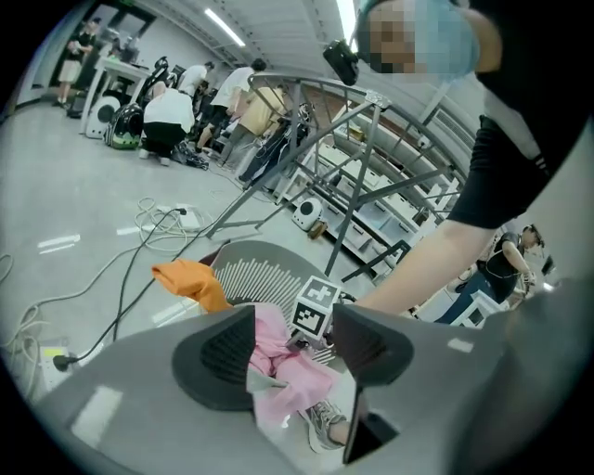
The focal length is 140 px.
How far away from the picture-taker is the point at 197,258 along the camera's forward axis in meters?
0.525

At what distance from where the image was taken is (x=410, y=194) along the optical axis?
180.2cm

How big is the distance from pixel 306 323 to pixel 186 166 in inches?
70.14

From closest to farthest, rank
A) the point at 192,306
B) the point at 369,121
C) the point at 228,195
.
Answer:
the point at 192,306
the point at 228,195
the point at 369,121

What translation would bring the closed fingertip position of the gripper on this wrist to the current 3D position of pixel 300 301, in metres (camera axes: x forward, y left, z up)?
(0.110, 0.002, -0.055)

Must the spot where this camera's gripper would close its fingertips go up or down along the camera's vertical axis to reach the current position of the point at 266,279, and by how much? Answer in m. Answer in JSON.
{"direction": "down", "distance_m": 0.083}

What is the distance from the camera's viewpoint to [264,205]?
1669 mm

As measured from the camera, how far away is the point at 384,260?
3.440 ft

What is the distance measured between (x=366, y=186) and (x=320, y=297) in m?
1.958

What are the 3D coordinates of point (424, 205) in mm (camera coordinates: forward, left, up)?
(1721, -2010, 500)

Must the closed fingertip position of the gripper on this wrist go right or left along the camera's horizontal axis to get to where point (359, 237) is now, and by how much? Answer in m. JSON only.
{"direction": "right", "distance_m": 0.868}

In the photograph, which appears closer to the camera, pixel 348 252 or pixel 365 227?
pixel 365 227

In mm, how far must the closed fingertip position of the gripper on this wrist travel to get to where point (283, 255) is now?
298

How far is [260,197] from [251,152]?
0.825 meters

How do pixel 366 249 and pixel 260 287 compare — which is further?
pixel 366 249

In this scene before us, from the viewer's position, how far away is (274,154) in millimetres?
1806

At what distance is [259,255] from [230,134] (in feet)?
7.942

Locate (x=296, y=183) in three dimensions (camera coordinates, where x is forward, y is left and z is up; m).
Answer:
(2.123, 0.002, 0.854)

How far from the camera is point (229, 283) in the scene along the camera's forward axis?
356mm

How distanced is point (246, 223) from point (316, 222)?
1003 mm

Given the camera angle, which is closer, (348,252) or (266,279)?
(266,279)

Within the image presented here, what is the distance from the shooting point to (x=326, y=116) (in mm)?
2268

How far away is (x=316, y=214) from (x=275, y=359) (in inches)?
60.81

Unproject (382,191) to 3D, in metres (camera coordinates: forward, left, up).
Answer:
(0.384, -0.268, 0.142)

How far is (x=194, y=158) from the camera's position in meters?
1.298

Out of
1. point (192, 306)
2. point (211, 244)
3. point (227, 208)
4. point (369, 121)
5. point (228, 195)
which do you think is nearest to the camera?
point (192, 306)

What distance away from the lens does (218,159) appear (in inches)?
81.00
